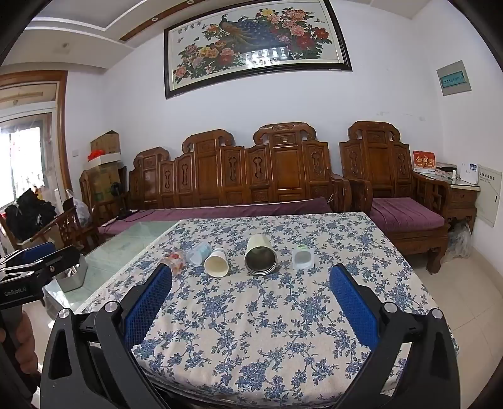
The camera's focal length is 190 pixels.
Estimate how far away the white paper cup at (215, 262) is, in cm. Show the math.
Actual size ≈ 8.1 cm
Edge pixels: (213, 250), (218, 277)
Apparent size = sqrt((218 - 213)^2 + (277 - 250)^2) = 27 px
Distance from the camera = focal length * actual size / apparent size = 190 * 8.1 / 27 = 57.0 cm
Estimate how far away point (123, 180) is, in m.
1.98
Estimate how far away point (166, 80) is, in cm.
154.5
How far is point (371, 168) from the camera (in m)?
1.35
